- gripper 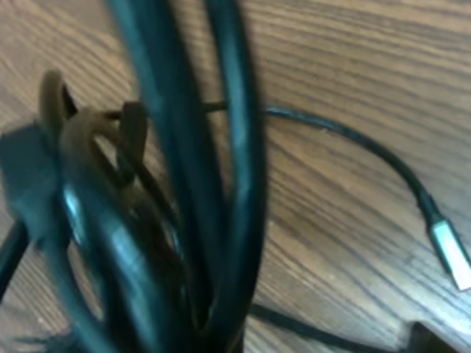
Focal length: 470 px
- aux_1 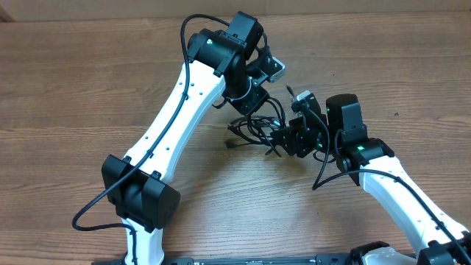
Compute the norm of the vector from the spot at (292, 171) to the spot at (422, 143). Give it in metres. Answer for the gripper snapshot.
About 0.066 meters, straight-line.
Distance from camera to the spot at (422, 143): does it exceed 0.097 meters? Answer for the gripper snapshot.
yes
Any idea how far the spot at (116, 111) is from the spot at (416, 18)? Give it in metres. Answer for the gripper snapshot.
They're about 0.188 meters apart.
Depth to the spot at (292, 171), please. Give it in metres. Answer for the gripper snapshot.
About 0.245 meters from the camera.
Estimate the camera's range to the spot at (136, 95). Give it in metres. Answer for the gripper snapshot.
Looks like 0.306 meters.
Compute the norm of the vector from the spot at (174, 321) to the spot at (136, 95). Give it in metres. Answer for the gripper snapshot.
~0.247 meters
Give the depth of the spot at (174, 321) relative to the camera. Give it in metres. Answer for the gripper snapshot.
0.077 meters.
